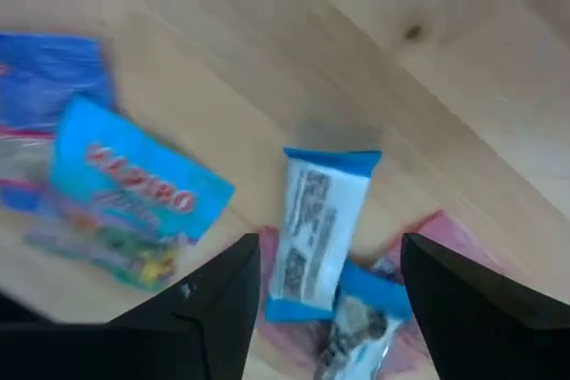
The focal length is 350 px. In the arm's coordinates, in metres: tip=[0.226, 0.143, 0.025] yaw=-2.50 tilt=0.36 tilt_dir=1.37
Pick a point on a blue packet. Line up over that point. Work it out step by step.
Blue packet: at (328, 176)
Going straight down, the gripper lands at: (352, 213)
Gap right in the image ≈ -0.010 m
Gap up in the image ≈ 0.012 m
Image right, in the arm's axes = (cos(yaw), sin(yaw)) = (cos(-2.50), sin(-2.50)) = (-0.801, -0.598)
Image up, in the arm's axes = (-sin(yaw), cos(yaw)) = (0.598, -0.801)
Move = gap right × image right + gap up × image up = -0.010 × (-0.801, -0.598) + 0.012 × (0.598, -0.801) = (0.015, -0.004) m
Goal = tip + move = (0.226, 0.143) + (0.015, -0.004) = (0.241, 0.139) m
Length of the move = √(0.015² + (-0.004)²) = 0.016 m
Lined up before the move (within 0.02 m)? 0.016 < 0.02, so yes
